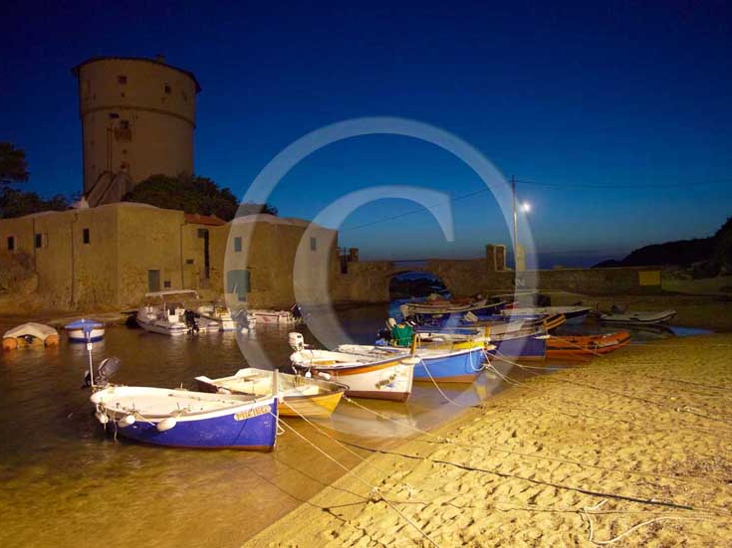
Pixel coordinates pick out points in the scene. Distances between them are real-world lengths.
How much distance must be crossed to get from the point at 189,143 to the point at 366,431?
44635 mm

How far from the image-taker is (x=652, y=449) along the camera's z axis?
6.09 metres

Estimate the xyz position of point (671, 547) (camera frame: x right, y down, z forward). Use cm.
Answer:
(241, 216, 387)

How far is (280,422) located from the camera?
9.19 m

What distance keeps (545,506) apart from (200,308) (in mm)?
25558

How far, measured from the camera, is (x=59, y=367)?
660 inches

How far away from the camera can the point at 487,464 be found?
6.38 m

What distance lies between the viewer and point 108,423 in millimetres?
9358

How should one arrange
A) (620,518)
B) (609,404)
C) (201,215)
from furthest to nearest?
(201,215) → (609,404) → (620,518)

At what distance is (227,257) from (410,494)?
101 feet

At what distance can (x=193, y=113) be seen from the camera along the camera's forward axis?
1888 inches

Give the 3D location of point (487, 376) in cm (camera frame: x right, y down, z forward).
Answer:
(340, 287, 1381)

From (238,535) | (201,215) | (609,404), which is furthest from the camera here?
(201,215)

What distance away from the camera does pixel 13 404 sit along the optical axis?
39.7ft

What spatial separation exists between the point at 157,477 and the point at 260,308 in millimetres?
27016

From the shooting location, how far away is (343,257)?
4344 cm

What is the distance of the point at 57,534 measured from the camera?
596 cm

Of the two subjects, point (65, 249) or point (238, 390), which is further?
point (65, 249)

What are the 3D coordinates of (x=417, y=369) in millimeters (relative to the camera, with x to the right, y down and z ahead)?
(1326, 2449, 12661)

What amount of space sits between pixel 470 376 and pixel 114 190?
38439 mm

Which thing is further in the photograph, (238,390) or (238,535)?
(238,390)

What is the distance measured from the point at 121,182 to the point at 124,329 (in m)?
19.7

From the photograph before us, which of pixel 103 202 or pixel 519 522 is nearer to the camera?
pixel 519 522
